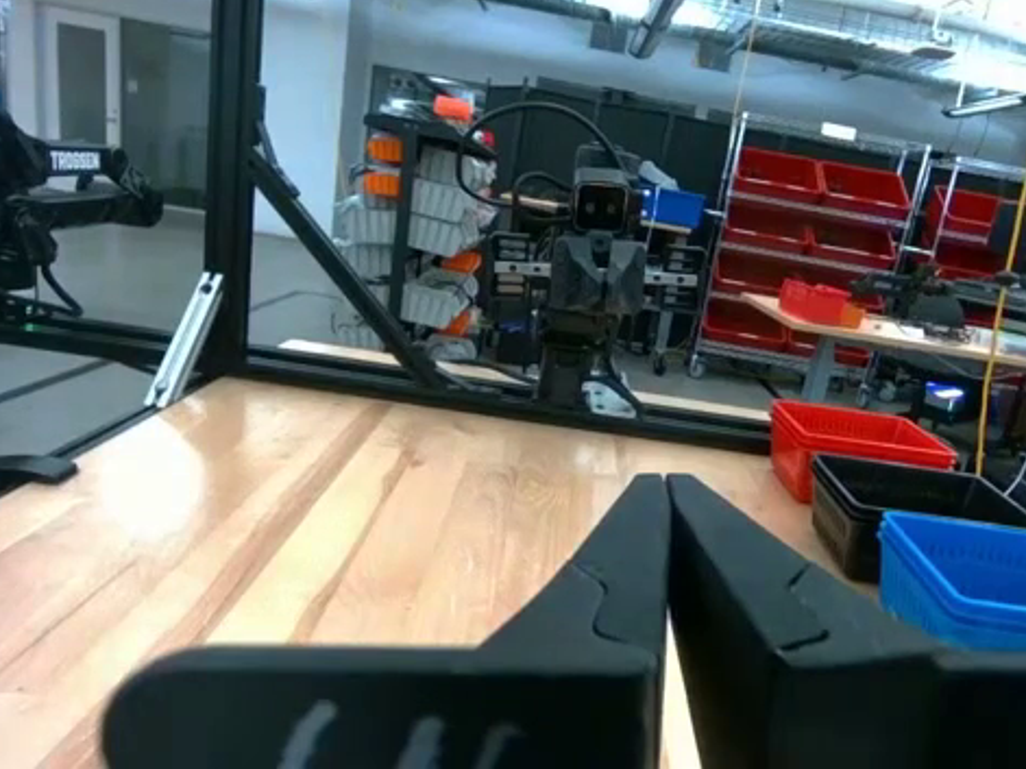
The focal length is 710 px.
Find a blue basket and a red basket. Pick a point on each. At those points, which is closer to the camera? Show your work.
Blue basket: pixel (998, 587), depth ≈ 48.8 cm
Red basket: pixel (776, 173), depth ≈ 420.9 cm
Comparison: 48.8 < 420.9
Closer: blue basket
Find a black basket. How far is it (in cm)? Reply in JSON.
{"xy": [950, 499], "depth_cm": 61.1}
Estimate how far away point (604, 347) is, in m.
0.76
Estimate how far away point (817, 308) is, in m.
2.50
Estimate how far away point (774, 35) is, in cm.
477.3
